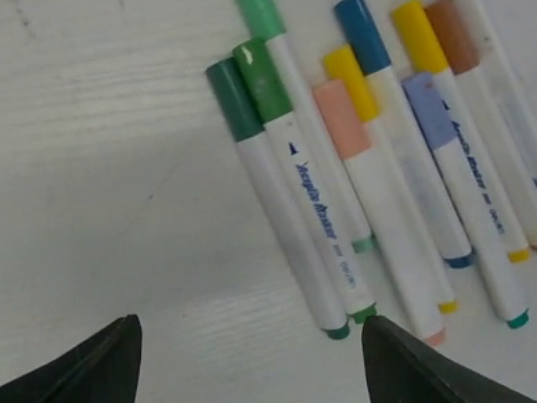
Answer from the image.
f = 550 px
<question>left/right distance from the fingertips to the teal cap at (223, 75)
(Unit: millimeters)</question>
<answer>left 11 mm</answer>
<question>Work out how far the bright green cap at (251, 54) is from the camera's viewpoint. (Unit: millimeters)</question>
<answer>207 mm</answer>
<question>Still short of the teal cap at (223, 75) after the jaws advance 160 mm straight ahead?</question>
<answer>no</answer>
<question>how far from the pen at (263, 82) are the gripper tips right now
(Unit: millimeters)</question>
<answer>97 mm</answer>
